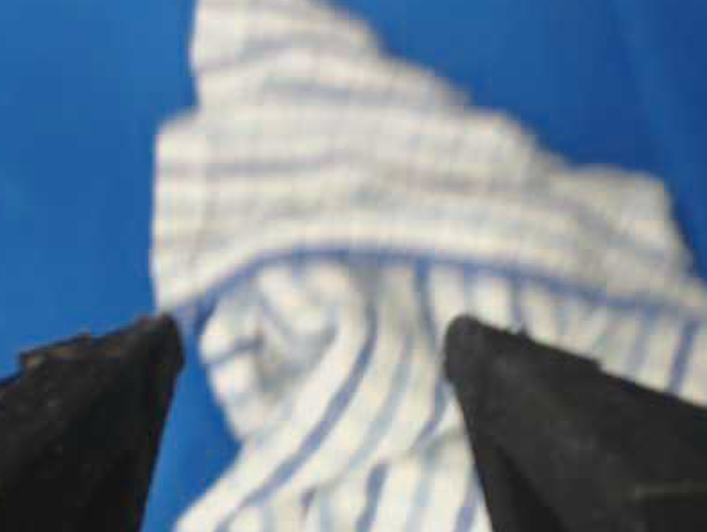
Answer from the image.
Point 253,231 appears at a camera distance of thirty-seven centimetres.
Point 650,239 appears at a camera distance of thirty-eight centimetres.
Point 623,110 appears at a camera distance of forty-one centimetres.
